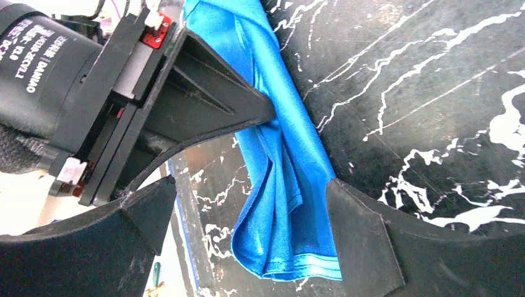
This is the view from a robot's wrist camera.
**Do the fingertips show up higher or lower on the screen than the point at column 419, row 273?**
The fingertips are higher in the image.

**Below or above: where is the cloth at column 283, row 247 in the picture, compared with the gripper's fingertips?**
The cloth at column 283, row 247 appears below the gripper's fingertips in the picture.

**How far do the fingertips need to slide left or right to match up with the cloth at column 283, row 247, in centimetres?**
Approximately 2.1 cm to the right.

